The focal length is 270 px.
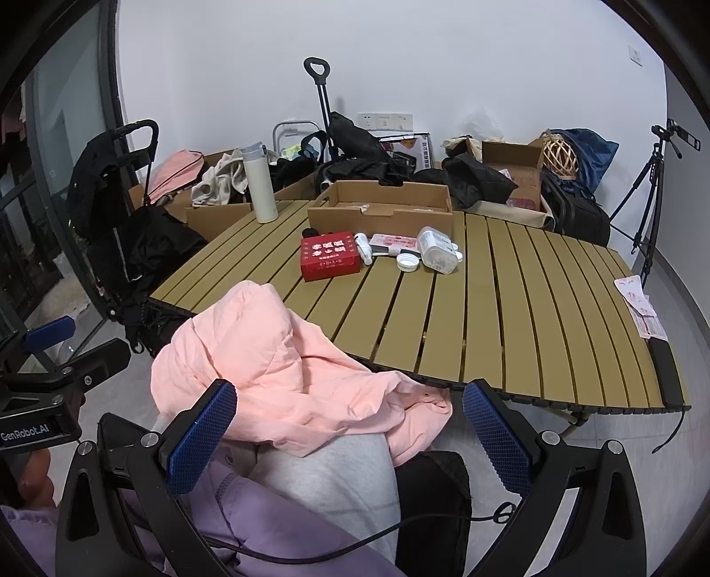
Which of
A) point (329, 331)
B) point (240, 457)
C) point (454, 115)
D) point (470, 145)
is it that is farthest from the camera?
point (454, 115)

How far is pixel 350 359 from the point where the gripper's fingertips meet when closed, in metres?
0.20

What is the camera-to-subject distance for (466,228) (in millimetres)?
605

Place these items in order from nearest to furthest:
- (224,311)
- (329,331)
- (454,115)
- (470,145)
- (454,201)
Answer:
(224,311)
(329,331)
(454,201)
(470,145)
(454,115)

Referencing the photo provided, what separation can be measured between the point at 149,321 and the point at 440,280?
92.7cm

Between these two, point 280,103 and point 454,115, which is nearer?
point 454,115

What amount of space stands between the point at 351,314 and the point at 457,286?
19.0cm

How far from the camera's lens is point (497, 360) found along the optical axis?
12.71 inches

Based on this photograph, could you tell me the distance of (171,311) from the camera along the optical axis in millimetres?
484

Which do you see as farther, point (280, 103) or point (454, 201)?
point (280, 103)

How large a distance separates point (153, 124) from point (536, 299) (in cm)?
129.1

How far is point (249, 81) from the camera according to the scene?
1044 millimetres

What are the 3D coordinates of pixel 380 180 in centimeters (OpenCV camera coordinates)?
(9.4, -37.7, 79.2)

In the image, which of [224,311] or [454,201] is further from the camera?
[454,201]

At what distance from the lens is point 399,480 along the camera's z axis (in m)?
0.26

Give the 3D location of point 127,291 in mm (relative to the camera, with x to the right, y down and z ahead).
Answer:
(-868, -36, 802)

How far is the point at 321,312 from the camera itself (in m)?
0.42

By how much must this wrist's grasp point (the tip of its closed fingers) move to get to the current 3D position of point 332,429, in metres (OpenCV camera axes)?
(-0.018, 0.085, 0.110)

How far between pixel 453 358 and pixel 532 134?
3.632 ft

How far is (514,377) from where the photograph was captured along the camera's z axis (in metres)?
0.30

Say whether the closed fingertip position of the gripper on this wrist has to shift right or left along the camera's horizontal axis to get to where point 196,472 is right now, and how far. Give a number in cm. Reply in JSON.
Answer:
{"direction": "left", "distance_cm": 5.3}

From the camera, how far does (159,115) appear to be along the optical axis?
44.04 inches

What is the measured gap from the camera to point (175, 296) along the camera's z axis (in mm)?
497

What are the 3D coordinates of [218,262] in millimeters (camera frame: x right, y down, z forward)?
(-308, -89, 580)

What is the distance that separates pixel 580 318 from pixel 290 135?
1.43m

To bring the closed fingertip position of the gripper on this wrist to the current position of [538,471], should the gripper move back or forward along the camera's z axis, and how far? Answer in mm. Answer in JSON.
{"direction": "back", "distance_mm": 76}

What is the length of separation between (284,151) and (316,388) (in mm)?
1060
